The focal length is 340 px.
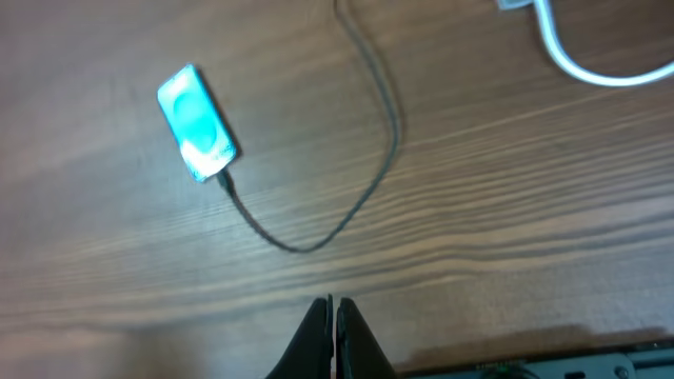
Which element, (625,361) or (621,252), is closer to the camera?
(625,361)

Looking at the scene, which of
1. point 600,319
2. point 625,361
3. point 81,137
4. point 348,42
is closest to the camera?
point 625,361

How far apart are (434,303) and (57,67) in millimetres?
656

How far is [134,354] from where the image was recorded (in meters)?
0.448

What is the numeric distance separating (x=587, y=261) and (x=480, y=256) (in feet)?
0.303

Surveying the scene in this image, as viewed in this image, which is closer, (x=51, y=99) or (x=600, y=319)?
(x=600, y=319)

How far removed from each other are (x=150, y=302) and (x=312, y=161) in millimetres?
287

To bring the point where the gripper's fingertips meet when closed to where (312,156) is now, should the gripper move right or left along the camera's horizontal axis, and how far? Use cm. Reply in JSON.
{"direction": "left", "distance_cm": 2.5}

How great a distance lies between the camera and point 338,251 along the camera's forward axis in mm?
382

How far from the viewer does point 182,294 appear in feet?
1.426

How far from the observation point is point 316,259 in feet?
1.274

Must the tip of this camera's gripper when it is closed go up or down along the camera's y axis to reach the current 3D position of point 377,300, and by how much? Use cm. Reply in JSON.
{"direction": "down", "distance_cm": 8.5}

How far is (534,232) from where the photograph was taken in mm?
329

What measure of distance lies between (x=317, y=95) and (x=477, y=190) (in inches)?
8.24

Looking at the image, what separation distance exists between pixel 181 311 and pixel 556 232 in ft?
1.432

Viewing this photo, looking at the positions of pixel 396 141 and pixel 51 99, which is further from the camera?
pixel 51 99

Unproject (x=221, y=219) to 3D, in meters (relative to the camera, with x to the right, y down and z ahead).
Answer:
(-0.140, 0.039, 0.428)

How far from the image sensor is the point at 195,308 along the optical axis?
0.427m

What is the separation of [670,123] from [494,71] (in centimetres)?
15.8

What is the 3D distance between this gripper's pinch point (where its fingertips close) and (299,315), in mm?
315

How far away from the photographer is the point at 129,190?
1.557 ft

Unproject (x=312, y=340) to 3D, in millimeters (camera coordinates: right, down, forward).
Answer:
(-4, 30, 68)

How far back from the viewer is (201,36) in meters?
0.464

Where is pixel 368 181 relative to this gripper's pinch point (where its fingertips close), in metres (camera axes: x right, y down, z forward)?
(0.038, -0.043, 0.285)

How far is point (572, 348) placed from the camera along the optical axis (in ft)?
1.024

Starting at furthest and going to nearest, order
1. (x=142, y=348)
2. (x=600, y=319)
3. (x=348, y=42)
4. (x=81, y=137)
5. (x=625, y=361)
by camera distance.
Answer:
(x=81, y=137), (x=142, y=348), (x=348, y=42), (x=600, y=319), (x=625, y=361)

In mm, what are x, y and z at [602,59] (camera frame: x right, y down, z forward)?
(260, -125, 326)
